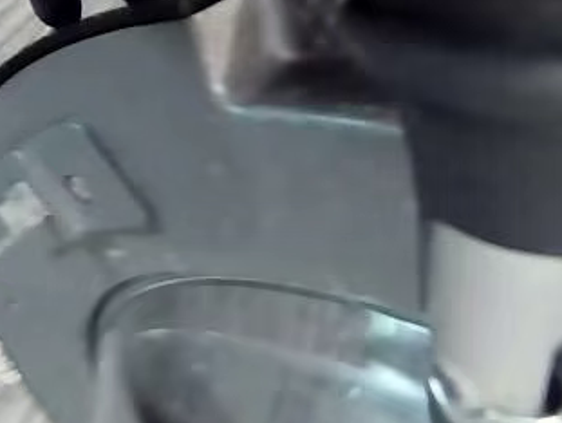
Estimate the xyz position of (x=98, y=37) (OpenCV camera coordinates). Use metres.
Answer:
(-0.046, -0.044, 0.128)

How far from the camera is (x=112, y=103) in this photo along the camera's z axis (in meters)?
0.12

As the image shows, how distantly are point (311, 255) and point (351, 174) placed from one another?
0.076ft

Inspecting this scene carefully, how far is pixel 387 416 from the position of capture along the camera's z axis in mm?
148

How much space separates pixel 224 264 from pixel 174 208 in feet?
0.06

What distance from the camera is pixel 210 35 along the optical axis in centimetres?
10.7

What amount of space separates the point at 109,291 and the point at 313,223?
65 millimetres

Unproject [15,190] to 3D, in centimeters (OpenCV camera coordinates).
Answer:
(-7.2, -0.5, 13.9)

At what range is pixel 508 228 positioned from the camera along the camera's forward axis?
66 millimetres

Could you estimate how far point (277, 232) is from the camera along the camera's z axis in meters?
0.12

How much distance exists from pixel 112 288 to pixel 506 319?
0.335 feet

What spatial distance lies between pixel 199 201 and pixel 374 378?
2.44 inches

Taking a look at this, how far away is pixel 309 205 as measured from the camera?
0.11m

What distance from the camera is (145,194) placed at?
125mm

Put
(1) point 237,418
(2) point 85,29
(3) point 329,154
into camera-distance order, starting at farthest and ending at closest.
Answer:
(1) point 237,418 > (2) point 85,29 > (3) point 329,154

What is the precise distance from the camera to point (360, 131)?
10.0 centimetres

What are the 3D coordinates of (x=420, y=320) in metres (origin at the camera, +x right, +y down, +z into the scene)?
(0.028, 0.022, 0.123)

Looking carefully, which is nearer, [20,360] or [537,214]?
[537,214]

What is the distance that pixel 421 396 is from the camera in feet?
0.45

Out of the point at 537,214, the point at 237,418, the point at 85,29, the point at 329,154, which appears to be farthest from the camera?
the point at 237,418

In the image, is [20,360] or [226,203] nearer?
[226,203]

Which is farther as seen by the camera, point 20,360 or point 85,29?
point 20,360
